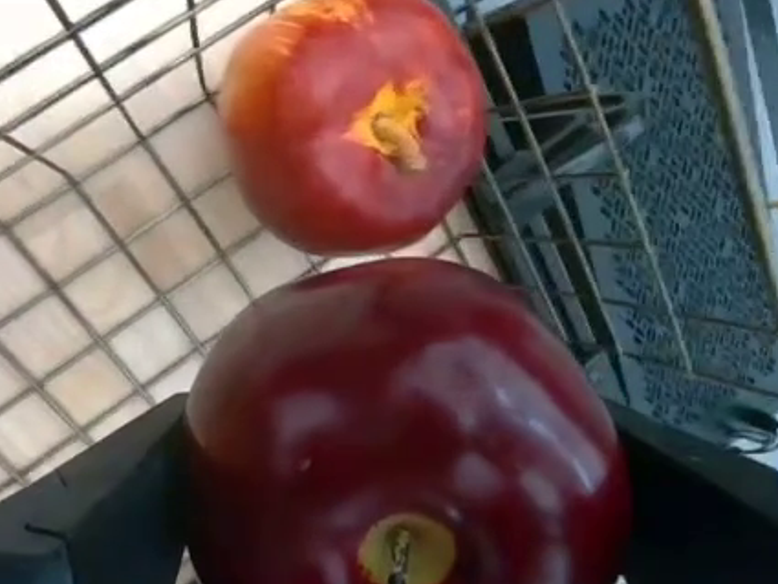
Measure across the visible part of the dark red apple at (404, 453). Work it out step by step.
Real size ≈ 5.7 cm
Endpoints: (191, 453), (619, 453)
Apparent size = 619 - 191 = 428 px
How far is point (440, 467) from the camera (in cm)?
7.1
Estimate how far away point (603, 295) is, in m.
0.258
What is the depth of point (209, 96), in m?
0.211
